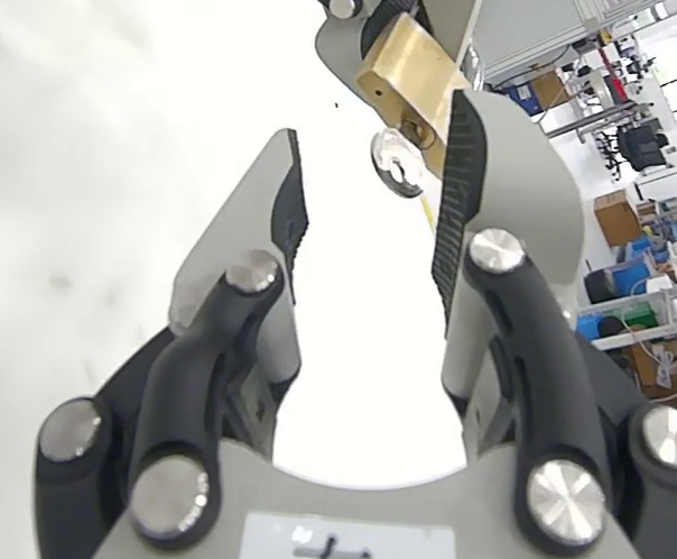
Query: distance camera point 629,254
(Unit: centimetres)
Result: Maybe 492.8 centimetres.
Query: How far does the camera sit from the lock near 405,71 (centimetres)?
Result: Roughly 13.6 centimetres.
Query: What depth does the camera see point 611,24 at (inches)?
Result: Roughly 100.4 inches from the viewpoint.
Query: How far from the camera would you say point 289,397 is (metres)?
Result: 0.302 metres from the camera.
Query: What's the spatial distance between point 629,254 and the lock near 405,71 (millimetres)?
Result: About 5464 millimetres.
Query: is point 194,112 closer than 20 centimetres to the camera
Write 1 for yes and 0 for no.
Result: 0
